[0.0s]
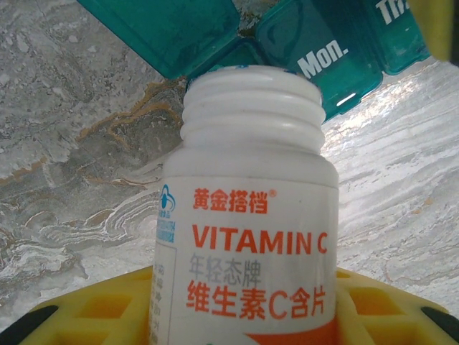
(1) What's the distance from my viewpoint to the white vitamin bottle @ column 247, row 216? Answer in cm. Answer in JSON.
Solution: {"result_cm": 5.5}
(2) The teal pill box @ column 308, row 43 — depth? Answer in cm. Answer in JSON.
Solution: {"result_cm": 8.5}
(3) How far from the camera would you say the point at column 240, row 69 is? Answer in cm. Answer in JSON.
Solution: {"result_cm": 6.2}
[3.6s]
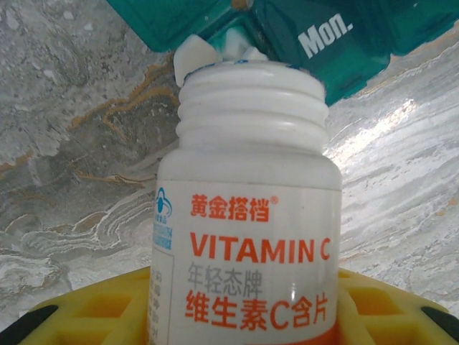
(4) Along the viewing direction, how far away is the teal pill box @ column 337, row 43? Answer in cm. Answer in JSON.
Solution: {"result_cm": 8.2}
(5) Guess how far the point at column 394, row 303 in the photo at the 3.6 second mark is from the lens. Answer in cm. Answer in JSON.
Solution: {"result_cm": 6.6}
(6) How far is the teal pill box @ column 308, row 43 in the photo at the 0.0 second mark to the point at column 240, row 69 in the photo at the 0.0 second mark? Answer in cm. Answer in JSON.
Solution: {"result_cm": 3.6}
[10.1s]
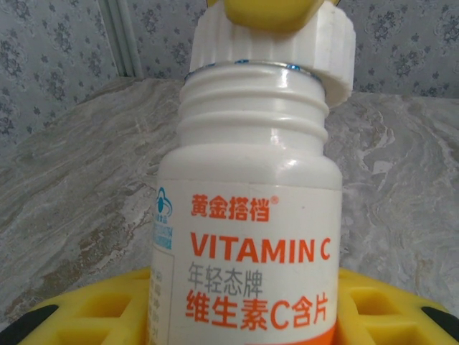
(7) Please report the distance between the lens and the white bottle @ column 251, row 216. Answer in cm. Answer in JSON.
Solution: {"result_cm": 4.9}
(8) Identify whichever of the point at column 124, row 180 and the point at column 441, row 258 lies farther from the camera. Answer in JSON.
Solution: {"result": "point at column 124, row 180"}
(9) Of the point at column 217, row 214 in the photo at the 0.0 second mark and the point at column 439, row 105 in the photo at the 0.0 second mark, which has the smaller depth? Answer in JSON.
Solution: {"result": "point at column 217, row 214 in the photo at the 0.0 second mark"}
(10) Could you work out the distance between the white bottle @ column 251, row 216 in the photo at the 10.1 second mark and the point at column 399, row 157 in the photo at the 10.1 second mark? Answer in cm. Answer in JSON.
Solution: {"result_cm": 37.6}
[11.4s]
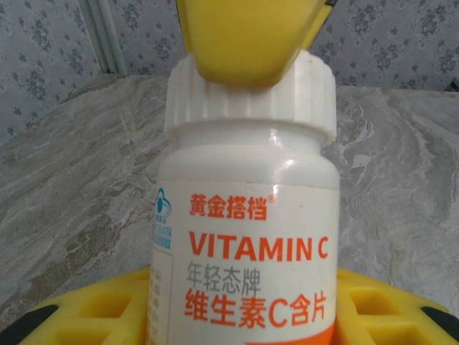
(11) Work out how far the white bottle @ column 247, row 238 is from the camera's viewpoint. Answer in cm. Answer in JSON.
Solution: {"result_cm": 5.0}
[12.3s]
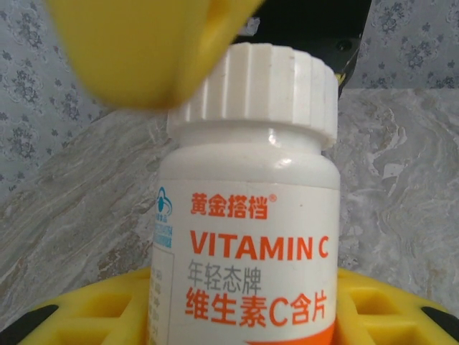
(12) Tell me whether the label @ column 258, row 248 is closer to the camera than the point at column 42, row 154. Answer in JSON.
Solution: {"result": true}
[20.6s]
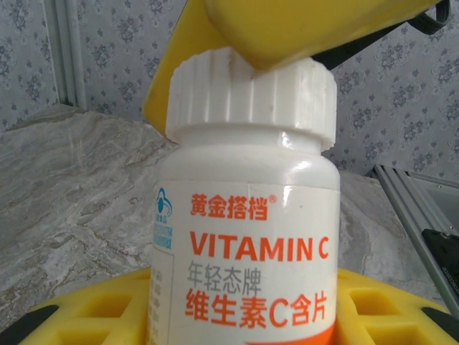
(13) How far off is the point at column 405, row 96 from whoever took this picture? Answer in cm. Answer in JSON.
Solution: {"result_cm": 56.6}
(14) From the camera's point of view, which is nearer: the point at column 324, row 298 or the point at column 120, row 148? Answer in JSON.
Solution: {"result": "point at column 324, row 298"}
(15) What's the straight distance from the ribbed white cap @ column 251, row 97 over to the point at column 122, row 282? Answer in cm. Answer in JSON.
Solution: {"result_cm": 5.9}
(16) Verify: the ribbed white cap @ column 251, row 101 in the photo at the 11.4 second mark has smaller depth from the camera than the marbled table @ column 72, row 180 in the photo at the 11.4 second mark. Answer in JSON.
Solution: {"result": true}
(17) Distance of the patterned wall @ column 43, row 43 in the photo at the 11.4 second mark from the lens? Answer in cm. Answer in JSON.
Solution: {"result_cm": 48.5}
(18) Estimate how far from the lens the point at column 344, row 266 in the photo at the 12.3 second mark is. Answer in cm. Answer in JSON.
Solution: {"result_cm": 25.1}
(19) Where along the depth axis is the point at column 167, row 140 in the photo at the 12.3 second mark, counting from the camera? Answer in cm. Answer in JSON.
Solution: {"result_cm": 44.7}
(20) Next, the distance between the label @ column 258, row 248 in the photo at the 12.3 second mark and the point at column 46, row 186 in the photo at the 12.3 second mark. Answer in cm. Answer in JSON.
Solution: {"result_cm": 43.5}
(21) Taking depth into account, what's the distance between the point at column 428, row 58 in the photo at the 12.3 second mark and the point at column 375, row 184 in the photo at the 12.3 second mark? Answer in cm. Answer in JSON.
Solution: {"result_cm": 35.1}
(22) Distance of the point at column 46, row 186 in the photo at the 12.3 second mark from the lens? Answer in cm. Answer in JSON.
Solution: {"result_cm": 39.3}
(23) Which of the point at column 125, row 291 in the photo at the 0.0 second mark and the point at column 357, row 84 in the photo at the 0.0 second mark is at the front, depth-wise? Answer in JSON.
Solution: {"result": "point at column 125, row 291 in the photo at the 0.0 second mark"}
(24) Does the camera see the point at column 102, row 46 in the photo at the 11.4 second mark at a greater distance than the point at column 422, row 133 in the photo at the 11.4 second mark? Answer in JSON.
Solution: {"result": true}
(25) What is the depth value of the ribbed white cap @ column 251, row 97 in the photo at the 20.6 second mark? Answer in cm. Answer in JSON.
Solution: {"result_cm": 5.3}
